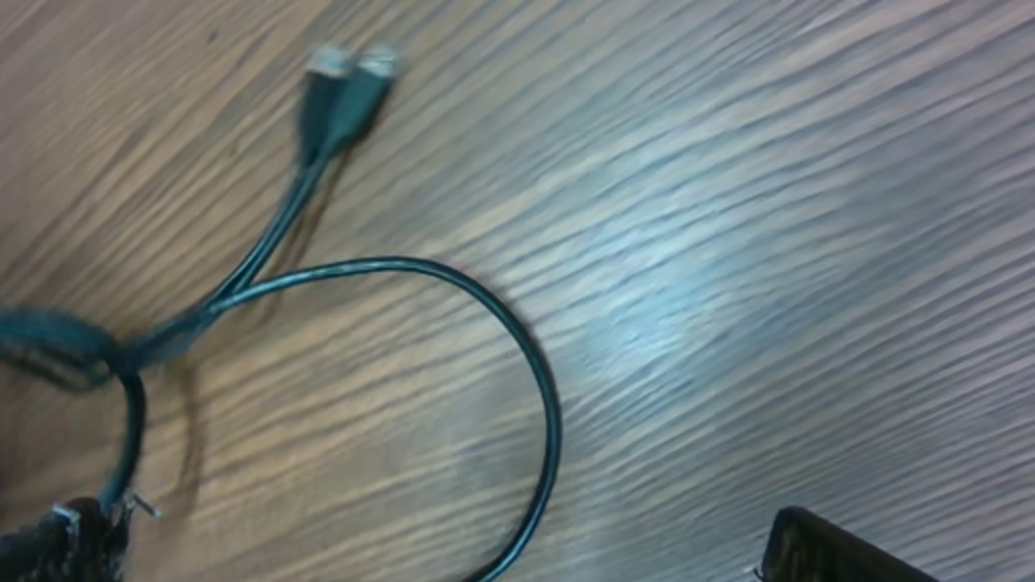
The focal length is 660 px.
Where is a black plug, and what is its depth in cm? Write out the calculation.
Pixel: (329, 69)
Edge pixels: (298, 152), (337, 46)
Size in the image = √((337 − 298)² + (152 − 46)²) = 113 px
True size ≈ 4.5 cm
Depth = focal length × true size ÷ size in the image = 660 × 4.5 ÷ 113 = 26.3 cm
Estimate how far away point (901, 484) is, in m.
0.188
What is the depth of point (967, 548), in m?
0.181
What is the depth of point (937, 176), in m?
0.190
